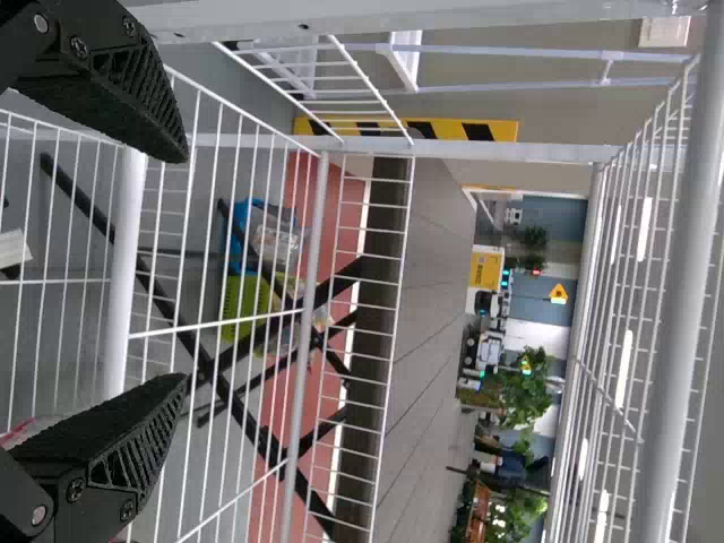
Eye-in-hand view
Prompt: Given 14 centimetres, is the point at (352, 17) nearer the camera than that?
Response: no

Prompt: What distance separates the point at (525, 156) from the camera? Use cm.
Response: 41.5 centimetres, roughly.

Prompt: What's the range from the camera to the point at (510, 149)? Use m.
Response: It's 0.420 metres away.

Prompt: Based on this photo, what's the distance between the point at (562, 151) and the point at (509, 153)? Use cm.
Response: I'd say 4.7 centimetres.

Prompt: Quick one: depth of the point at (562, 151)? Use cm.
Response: The point at (562, 151) sits about 40.4 centimetres away.

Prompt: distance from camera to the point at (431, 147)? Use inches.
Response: Looks like 17.5 inches.

